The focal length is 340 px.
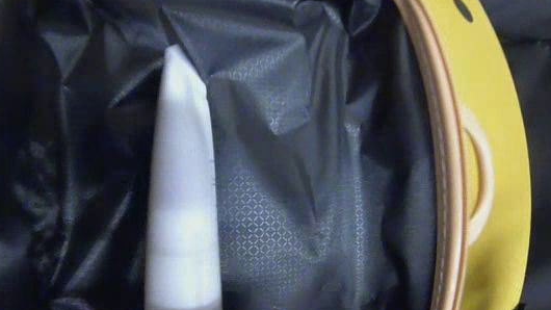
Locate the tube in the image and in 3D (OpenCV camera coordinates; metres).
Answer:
(182, 226), at (-0.036, 0.032, 0.123)

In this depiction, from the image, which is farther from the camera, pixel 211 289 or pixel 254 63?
pixel 254 63

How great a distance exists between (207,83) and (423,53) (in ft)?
0.428

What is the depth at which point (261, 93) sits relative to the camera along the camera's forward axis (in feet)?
0.617

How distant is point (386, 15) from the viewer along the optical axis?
199mm

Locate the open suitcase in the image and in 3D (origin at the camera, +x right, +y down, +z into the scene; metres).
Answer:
[458,153], at (0.105, -0.004, 0.167)

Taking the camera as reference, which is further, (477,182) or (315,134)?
(477,182)

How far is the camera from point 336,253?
8.11 inches

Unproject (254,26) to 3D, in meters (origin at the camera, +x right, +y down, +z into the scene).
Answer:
(-0.010, -0.090, 0.189)

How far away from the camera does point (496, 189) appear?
362 mm

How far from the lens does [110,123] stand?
0.465ft

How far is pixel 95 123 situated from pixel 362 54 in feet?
0.586

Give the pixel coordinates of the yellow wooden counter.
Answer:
(495, 120)

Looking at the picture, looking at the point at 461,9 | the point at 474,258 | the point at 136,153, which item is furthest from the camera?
the point at 461,9

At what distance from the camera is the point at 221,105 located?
0.562 feet

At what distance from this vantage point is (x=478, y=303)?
33.7 centimetres

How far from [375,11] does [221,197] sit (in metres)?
0.175

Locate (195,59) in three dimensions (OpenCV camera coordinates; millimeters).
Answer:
(-40, -58, 164)

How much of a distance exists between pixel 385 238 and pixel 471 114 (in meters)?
0.237

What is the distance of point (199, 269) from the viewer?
0.119 metres
